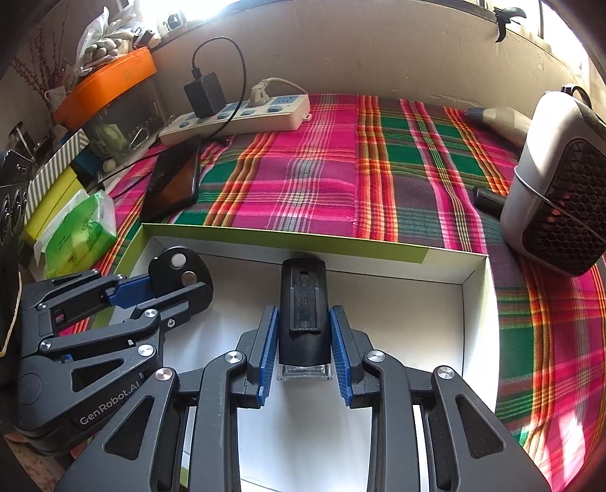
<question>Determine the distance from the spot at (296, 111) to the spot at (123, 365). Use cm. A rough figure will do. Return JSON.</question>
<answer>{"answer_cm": 30}</answer>
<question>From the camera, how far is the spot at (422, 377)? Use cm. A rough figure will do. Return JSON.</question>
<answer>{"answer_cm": 7}</answer>
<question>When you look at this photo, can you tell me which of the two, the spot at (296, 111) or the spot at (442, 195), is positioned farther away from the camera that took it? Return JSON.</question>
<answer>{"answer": "spot at (296, 111)"}</answer>
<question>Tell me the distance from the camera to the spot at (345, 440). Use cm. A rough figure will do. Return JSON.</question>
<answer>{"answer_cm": 9}</answer>
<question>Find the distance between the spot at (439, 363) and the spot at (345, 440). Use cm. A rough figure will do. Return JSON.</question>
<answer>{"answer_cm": 7}</answer>
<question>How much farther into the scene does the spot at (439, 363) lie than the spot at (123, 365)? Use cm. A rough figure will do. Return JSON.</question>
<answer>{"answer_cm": 4}</answer>
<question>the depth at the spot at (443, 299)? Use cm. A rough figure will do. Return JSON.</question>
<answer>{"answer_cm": 12}</answer>
